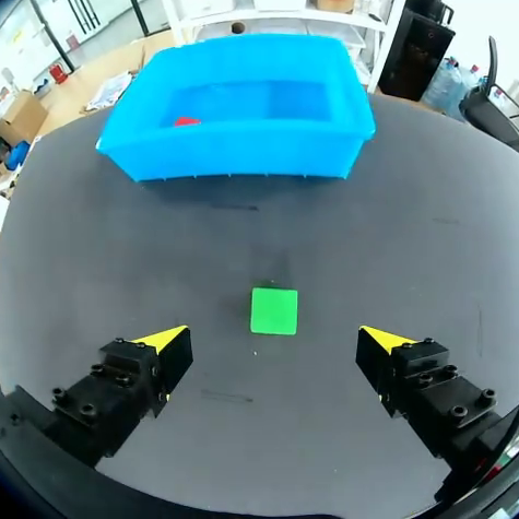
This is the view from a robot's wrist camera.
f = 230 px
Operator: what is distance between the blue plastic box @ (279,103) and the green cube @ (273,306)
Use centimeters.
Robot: 21.6 centimeters
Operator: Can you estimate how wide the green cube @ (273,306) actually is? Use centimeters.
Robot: 2.9 centimeters
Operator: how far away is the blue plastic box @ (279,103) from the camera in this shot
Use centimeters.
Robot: 22.3 centimeters
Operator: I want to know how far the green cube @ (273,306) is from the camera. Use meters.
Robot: 0.142 meters
